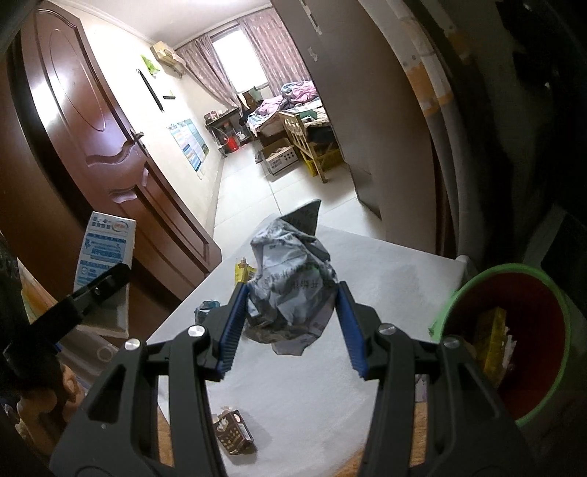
(1) What's the range from the camera to the crumpled grey wrapper?
Solution: It's roughly 4.1 inches from the lens.
(2) To grasp the crumpled grey wrapper, what opening width is needed?
Solution: About 1.7 inches.
(3) I'm wondering how far the crumpled grey wrapper at (291, 290) is from the white counter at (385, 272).
Solution: About 12.4 inches apart.
